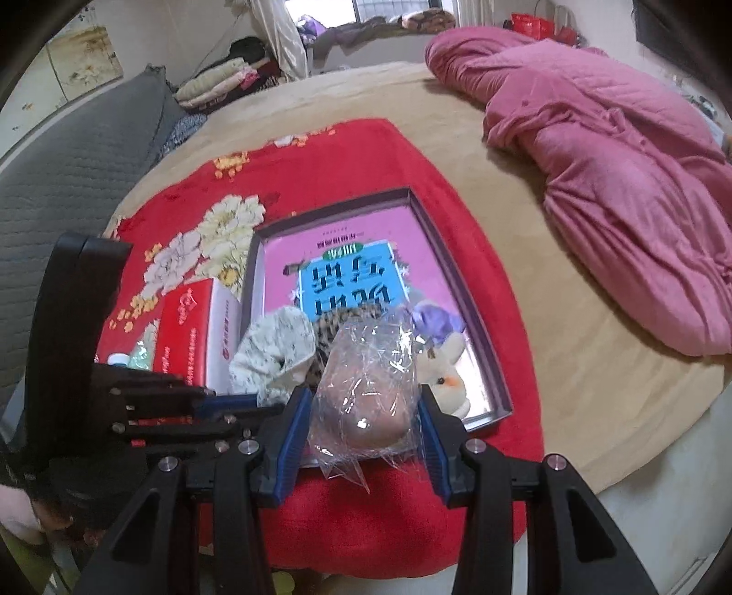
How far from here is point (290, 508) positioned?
0.199m

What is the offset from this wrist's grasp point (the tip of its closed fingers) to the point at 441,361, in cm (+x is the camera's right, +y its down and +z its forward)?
(5.3, -0.7, 5.9)

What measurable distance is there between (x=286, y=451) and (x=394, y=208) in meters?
0.347

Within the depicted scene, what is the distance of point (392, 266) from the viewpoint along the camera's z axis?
313mm

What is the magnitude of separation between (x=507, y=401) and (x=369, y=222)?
0.898ft

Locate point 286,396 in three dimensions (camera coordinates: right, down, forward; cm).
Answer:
(-5.0, 5.0, 17.3)

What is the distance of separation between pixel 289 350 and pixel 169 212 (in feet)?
2.010

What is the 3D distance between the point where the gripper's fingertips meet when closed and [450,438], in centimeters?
5.5

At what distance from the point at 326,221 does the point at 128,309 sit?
40.4cm

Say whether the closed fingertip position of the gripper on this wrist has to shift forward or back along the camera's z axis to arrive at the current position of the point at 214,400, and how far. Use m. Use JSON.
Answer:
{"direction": "forward", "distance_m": 0.019}

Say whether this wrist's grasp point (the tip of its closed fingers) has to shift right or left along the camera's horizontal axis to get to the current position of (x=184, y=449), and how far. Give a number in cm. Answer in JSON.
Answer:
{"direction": "left", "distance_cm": 7.8}

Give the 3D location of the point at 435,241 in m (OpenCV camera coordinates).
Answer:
(0.083, -0.089, 0.305)

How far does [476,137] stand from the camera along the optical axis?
0.485 metres

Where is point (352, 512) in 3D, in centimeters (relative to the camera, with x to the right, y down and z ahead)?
(-0.9, 15.9, 19.1)

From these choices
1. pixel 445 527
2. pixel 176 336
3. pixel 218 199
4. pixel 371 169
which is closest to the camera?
pixel 445 527

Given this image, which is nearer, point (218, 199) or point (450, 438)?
point (450, 438)

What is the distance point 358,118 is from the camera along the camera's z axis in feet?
2.010

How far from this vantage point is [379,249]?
1.080 ft

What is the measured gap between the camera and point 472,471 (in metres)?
0.068

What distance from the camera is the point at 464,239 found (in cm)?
31.0

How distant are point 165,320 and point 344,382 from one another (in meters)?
0.226

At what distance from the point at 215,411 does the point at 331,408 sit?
0.287 ft

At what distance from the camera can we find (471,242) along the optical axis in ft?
1.005

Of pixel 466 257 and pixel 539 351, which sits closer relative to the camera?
pixel 539 351

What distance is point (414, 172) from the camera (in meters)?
0.406

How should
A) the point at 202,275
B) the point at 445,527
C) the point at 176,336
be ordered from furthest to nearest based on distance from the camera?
the point at 202,275, the point at 176,336, the point at 445,527
